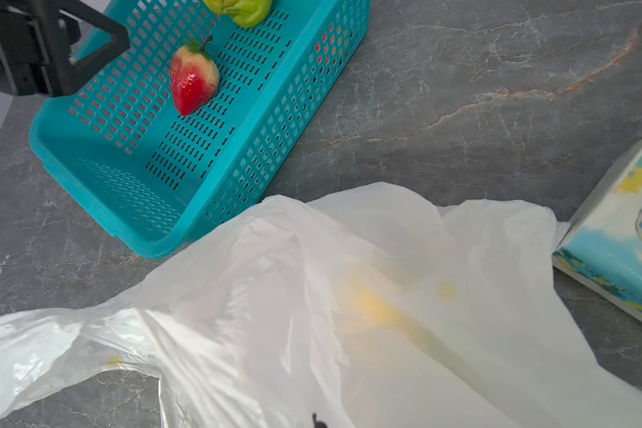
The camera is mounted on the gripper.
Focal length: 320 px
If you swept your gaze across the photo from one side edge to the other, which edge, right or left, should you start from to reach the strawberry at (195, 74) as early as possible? left
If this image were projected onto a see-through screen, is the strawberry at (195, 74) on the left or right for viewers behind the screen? right
